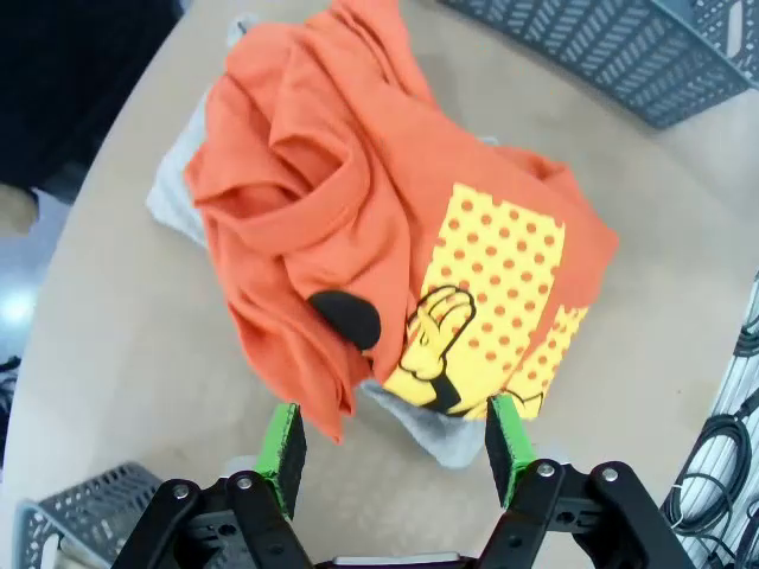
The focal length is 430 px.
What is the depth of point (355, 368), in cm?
26.3
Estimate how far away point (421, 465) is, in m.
0.300
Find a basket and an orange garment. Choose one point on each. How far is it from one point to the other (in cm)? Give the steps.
Basket: pixel (668, 58), depth ~ 21.8 cm
Orange garment: pixel (333, 178), depth ~ 21.1 cm
Gap in the image plane ~ 24.4 cm
Depth gap = 21.8 - 21.1 = 0.7 cm
Straight-line distance = sqrt(gap in the image plane**2 + depth gap**2) = sqrt(24.4**2 + 0.7**2) = 24.4 cm
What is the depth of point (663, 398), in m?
0.303
